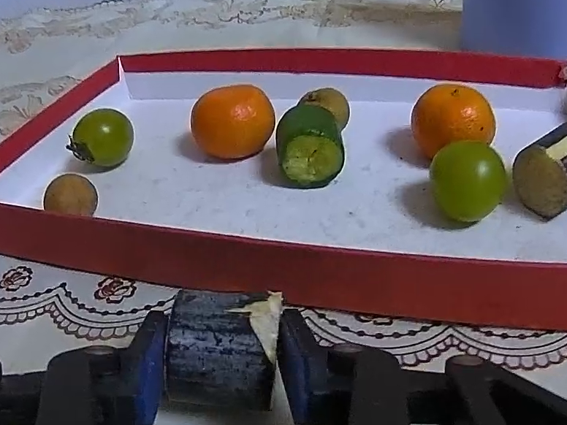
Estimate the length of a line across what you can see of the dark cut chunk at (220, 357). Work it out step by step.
True size ≈ 3.0 cm
Edge pixels: (217, 410), (224, 293)
Size in the image = √((224 − 217)² + (410 − 293)²) = 117 px
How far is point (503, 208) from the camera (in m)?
0.230
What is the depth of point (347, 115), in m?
0.296
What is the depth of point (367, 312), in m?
0.188
